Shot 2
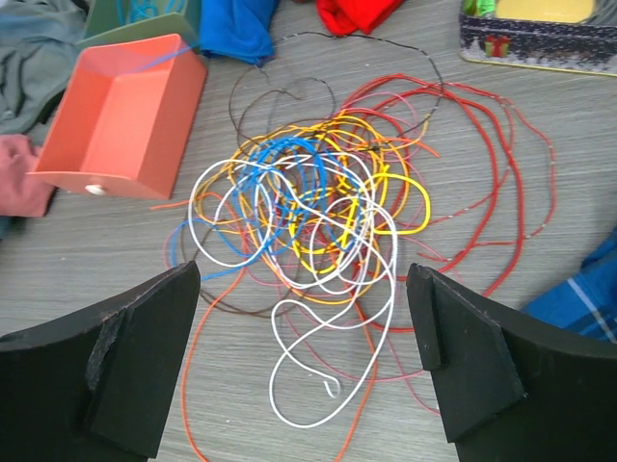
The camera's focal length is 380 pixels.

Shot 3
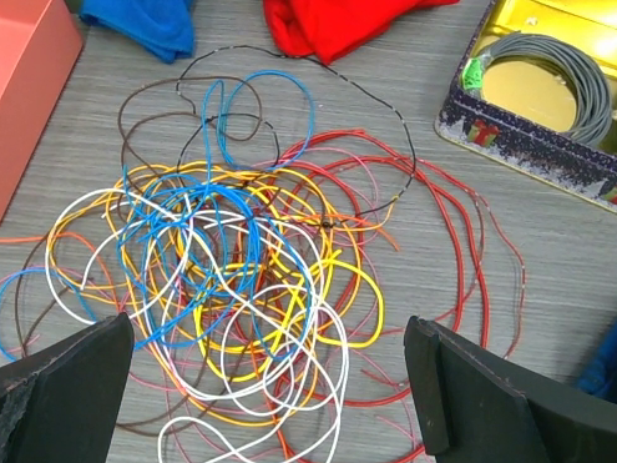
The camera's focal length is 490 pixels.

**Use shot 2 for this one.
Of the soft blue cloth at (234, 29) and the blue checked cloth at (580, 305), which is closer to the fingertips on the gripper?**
the blue checked cloth

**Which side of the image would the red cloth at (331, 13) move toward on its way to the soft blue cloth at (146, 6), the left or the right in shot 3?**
left

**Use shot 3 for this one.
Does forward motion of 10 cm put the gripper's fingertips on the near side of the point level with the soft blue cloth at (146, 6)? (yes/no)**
yes

